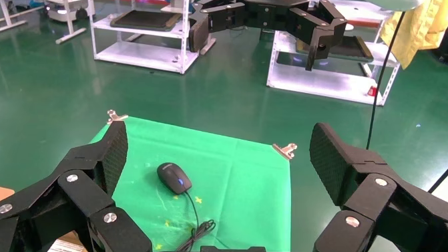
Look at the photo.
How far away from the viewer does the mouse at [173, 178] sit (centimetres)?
69.1 centimetres
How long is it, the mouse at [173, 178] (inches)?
3.5 inches
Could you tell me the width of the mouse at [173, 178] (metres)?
0.053 metres
